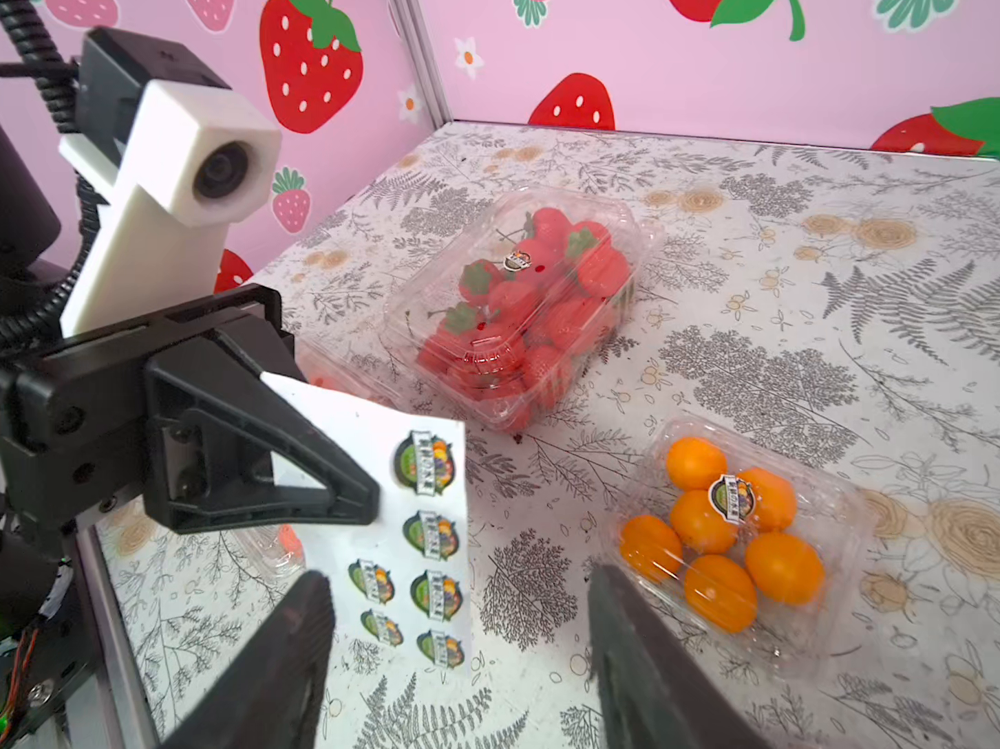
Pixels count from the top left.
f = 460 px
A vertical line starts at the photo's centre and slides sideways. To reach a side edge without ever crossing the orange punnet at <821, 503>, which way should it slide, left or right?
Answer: left
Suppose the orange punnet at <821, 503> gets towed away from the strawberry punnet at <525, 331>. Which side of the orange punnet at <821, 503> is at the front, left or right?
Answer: right
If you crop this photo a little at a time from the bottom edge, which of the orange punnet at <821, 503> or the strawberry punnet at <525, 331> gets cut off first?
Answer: the orange punnet
